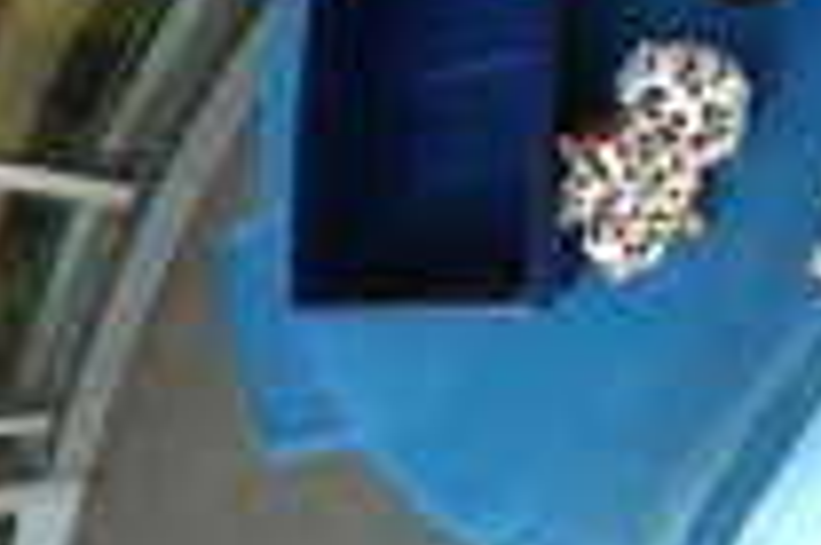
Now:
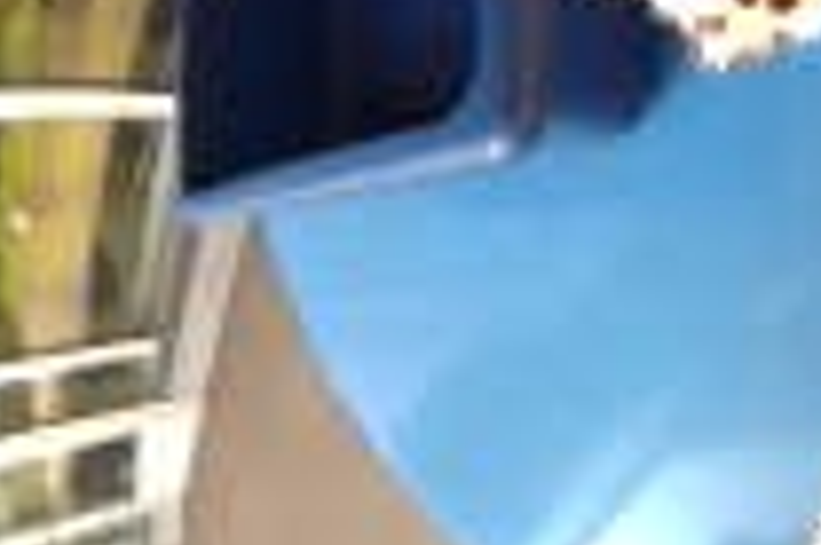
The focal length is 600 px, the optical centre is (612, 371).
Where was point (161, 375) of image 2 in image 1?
[47, 453]
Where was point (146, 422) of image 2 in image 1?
[25, 502]
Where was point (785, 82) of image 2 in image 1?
[639, 274]
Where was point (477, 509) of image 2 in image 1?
[461, 504]
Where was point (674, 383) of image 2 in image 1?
[586, 416]
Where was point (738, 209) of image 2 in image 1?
[617, 331]
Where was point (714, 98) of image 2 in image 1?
[606, 279]
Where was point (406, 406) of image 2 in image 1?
[411, 444]
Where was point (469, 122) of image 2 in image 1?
[522, 299]
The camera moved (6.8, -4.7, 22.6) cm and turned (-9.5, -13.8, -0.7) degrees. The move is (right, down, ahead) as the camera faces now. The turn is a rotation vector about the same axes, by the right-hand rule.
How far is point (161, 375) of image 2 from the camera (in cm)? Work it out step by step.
Match in image 1: (47, 453)
Lens distortion: too large to triangulate
Depth ~ 218.3 cm
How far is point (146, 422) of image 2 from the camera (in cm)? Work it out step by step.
Match in image 1: (25, 502)
Lens distortion: too large to triangulate
Depth ~ 226.7 cm
